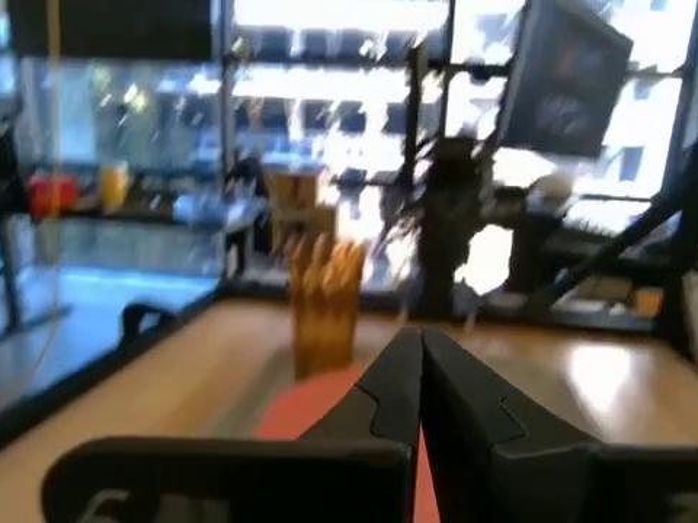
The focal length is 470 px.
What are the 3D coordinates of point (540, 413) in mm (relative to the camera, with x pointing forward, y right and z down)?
(64, 27, 21)

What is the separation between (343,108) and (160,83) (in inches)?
48.36

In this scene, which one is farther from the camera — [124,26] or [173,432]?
[124,26]

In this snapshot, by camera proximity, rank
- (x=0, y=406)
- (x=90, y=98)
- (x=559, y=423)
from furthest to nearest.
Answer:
(x=90, y=98)
(x=0, y=406)
(x=559, y=423)

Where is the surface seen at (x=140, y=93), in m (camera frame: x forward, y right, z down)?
(3.167, -1.369, -1.105)

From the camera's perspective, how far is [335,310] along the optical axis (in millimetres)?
537

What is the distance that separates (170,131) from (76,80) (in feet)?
2.281

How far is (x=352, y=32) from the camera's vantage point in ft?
9.226

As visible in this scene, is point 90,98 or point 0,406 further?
point 90,98

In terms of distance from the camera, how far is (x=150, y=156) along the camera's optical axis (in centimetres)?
326.1

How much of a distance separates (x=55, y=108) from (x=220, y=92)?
1.162 meters

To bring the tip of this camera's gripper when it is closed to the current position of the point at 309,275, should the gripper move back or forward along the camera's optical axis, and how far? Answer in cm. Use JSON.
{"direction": "forward", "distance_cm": 41.9}

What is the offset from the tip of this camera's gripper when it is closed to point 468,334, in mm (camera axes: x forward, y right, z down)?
(601, 168, 92)

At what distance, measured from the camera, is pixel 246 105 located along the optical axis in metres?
3.018

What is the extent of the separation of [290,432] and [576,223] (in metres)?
1.025

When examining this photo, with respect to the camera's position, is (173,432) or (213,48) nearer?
(173,432)

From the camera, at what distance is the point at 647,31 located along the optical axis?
91.34 inches

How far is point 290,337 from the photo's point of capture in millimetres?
677

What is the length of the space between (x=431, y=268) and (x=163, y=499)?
732 mm

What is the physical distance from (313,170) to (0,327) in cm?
212.5

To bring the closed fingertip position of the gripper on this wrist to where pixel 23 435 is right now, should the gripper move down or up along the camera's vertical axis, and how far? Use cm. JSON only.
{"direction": "down", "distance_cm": 13.6}

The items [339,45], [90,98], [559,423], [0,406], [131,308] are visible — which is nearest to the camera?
[559,423]

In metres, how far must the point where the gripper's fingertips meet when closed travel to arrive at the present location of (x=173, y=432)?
0.405

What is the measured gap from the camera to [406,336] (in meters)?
0.098

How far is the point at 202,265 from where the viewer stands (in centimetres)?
381.0

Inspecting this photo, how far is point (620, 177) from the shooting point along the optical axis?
8.416 ft

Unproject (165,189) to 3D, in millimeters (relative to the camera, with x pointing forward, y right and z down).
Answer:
(2330, -888, -349)
